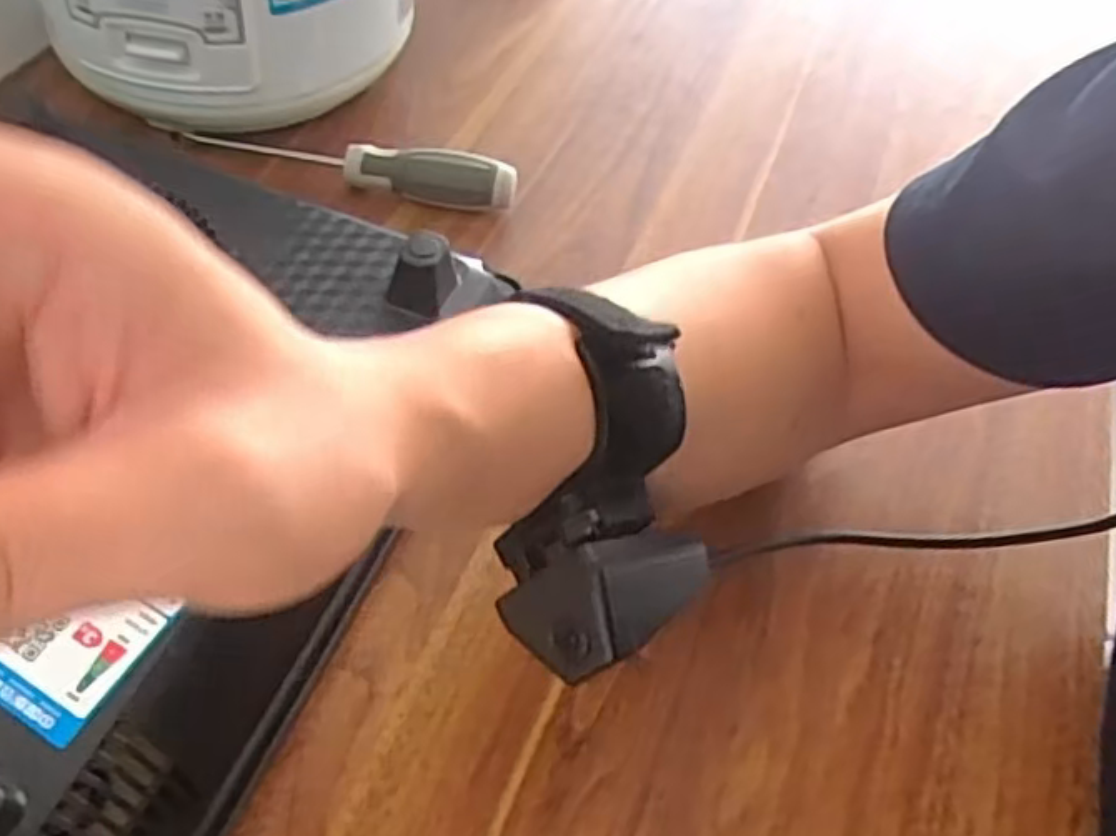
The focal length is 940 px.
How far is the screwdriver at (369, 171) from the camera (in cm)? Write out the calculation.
Edges: (181, 138), (517, 188)
Physical size across the line of sight ≈ 17.9 cm
Size in the image = √((517 - 181)² + (188 - 138)²) = 340 px
Distance from the camera = focal length · physical size / size in the image = 940 · 17.9 / 340 = 49.5 cm
